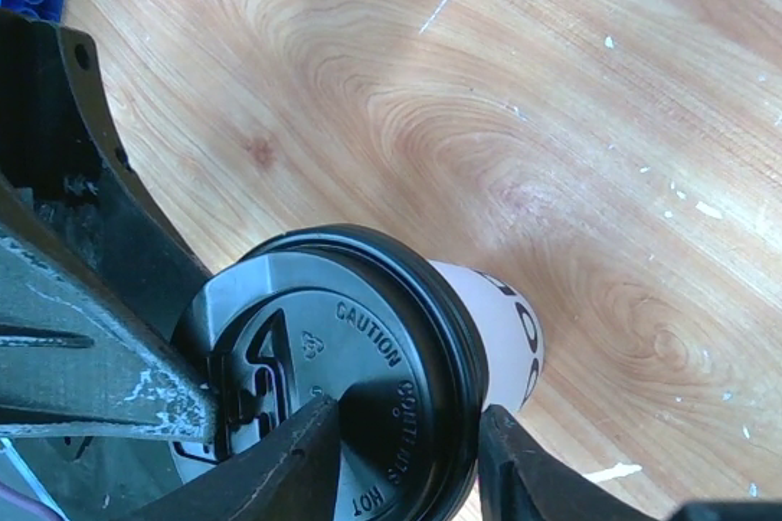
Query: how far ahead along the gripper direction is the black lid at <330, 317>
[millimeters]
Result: 15 millimeters.
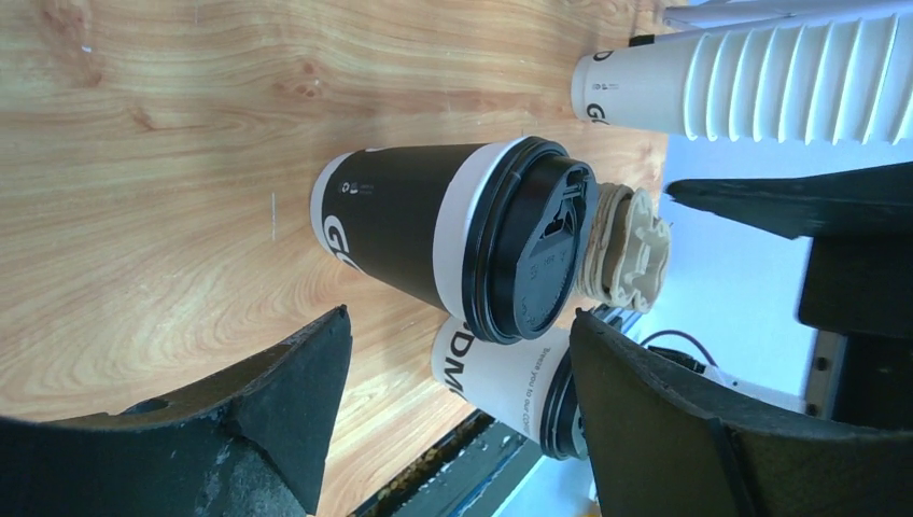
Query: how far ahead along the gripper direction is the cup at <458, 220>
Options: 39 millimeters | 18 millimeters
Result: 39 millimeters
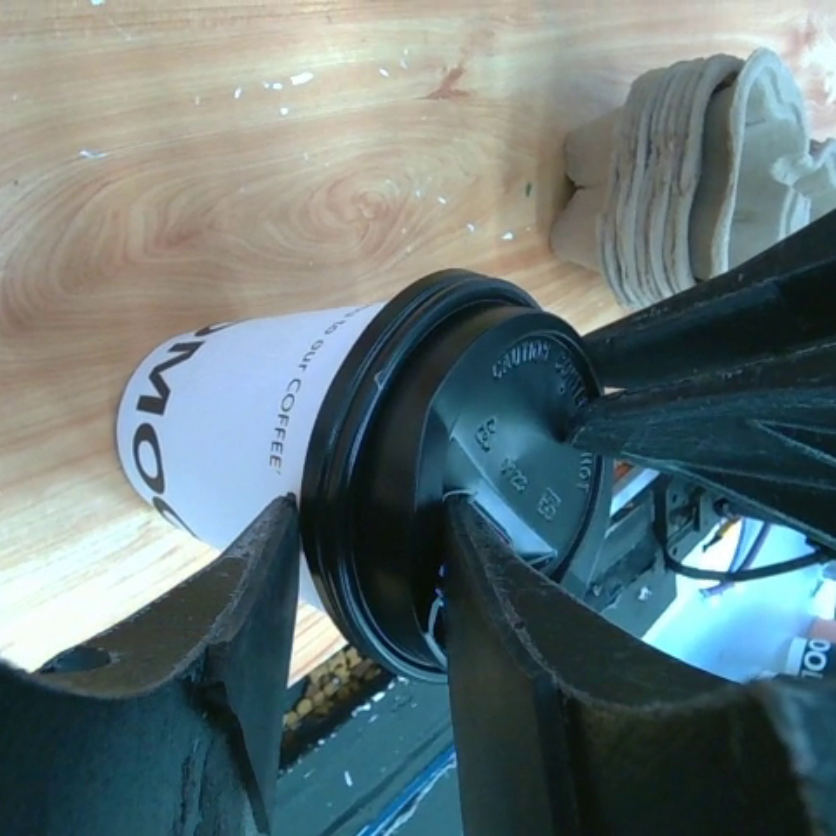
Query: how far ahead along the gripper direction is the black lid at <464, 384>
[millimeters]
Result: 12 millimeters.
